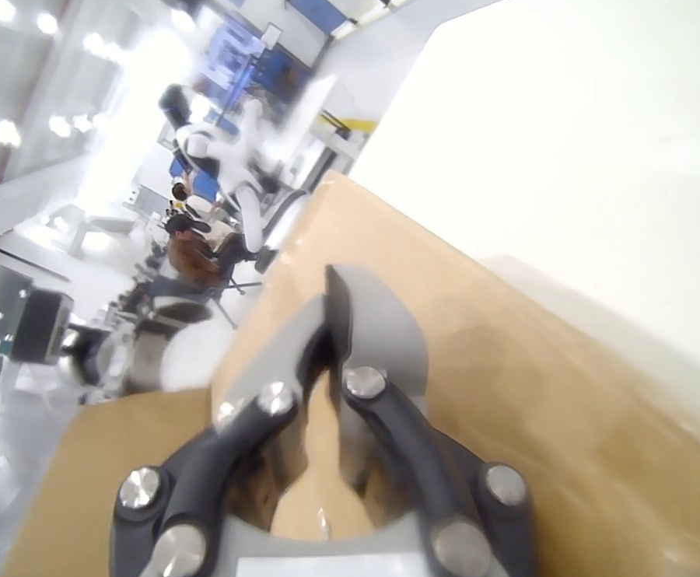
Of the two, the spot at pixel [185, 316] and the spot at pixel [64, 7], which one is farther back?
spot at pixel [64, 7]
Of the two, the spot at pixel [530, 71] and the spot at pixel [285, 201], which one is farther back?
spot at pixel [285, 201]
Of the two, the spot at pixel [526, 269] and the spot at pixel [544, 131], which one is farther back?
spot at pixel [544, 131]
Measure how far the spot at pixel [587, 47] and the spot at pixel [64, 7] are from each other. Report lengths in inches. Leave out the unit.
285.0
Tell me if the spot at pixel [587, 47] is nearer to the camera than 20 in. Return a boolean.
True
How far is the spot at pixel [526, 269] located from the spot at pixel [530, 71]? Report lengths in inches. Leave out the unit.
9.7
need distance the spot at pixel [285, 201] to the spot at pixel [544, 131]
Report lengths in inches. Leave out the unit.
101.9
